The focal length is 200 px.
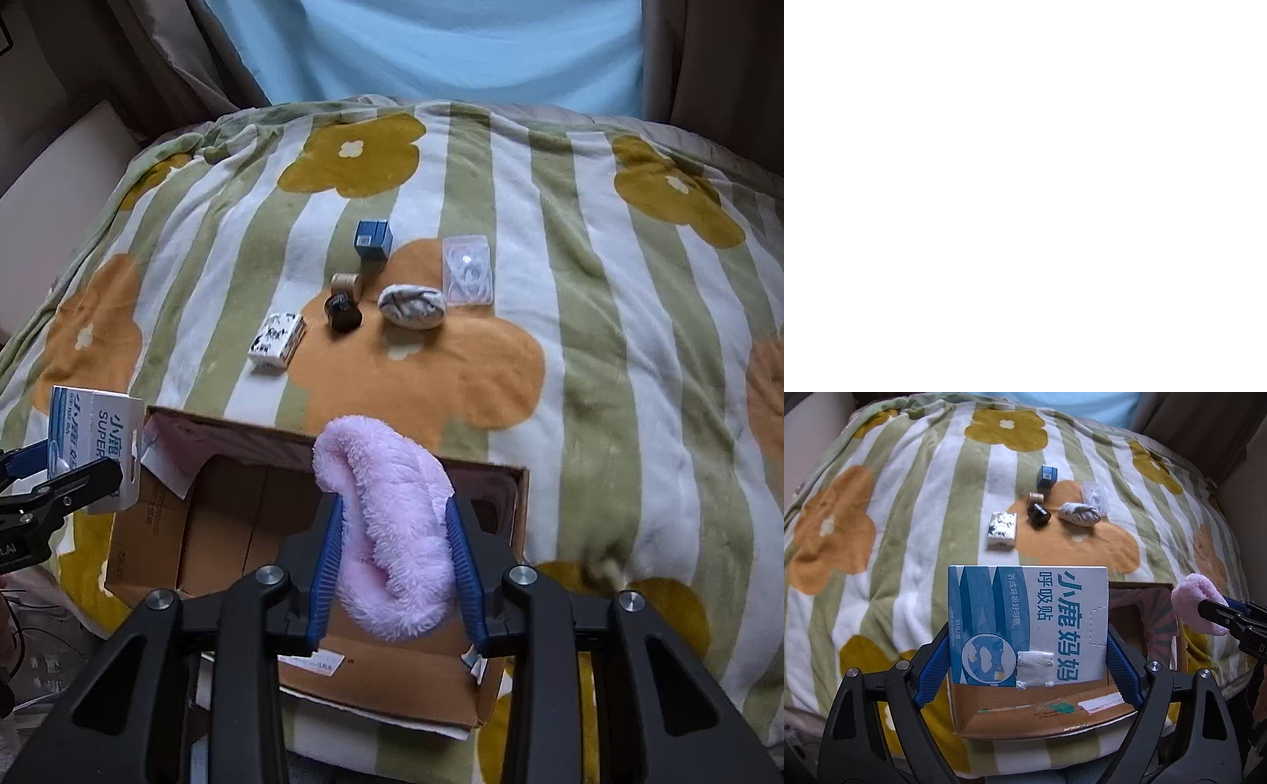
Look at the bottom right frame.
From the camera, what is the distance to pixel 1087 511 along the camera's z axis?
0.343 m

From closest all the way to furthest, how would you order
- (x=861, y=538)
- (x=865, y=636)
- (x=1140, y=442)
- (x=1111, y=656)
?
(x=1111, y=656)
(x=865, y=636)
(x=861, y=538)
(x=1140, y=442)

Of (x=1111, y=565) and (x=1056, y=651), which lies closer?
(x=1056, y=651)

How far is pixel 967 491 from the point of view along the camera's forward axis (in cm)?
35.9

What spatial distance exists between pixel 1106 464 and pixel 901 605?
622 mm

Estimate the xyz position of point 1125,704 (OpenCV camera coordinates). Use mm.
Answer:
(125, 153, 199)

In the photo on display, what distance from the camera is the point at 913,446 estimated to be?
1.067ft

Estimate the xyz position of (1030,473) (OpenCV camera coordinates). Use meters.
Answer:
(0.011, -0.257, 0.391)

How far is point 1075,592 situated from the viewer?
0.099 m

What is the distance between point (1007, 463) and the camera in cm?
38.8

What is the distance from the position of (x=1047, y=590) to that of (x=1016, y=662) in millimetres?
40

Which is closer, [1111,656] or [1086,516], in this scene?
[1111,656]

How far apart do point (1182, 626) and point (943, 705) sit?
14.89 inches

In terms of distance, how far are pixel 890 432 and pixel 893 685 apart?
1.775ft

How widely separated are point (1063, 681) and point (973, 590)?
0.068 metres

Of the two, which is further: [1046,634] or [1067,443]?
[1067,443]

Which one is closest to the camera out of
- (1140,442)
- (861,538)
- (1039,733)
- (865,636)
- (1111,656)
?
(1111,656)

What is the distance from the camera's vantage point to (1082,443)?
493mm

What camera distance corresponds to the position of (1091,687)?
0.279 metres

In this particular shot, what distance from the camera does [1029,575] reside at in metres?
0.099

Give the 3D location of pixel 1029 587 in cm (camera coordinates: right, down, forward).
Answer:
(0.2, 0.0, 9.8)

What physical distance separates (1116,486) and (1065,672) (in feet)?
1.747

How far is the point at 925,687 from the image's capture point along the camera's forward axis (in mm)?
69
